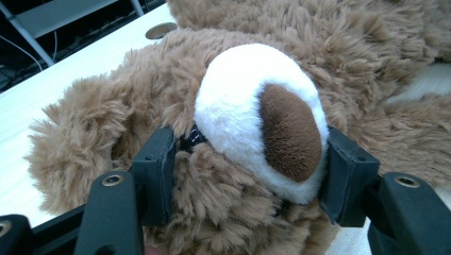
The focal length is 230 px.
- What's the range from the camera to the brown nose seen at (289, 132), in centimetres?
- 8.5 centimetres
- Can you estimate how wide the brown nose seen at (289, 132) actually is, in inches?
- 0.8 inches
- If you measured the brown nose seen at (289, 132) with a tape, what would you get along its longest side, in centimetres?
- 3.5 centimetres
